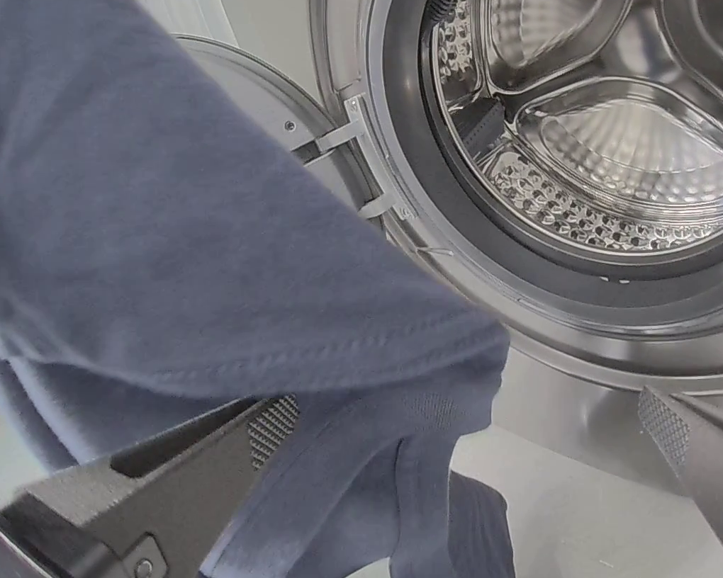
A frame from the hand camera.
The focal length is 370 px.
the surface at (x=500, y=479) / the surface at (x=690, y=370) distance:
37.6 centimetres
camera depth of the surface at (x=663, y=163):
35.1 centimetres
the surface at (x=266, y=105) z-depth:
30.4 centimetres
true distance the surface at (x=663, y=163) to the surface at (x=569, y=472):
45.0 centimetres
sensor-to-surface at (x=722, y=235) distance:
18.6 centimetres
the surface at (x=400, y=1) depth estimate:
21.0 centimetres
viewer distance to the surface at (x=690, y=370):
20.8 centimetres
